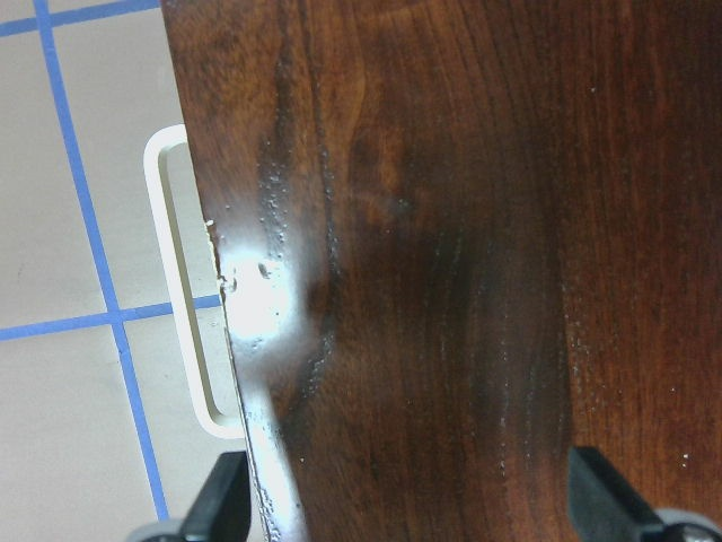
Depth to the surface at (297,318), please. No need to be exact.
20 cm
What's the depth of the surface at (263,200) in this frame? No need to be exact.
19 cm
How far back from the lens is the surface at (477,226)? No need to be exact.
19 cm
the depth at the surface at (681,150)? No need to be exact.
19 cm
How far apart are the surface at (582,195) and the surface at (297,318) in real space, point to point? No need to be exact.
11 cm
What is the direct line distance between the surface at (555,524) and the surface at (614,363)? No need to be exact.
7 cm
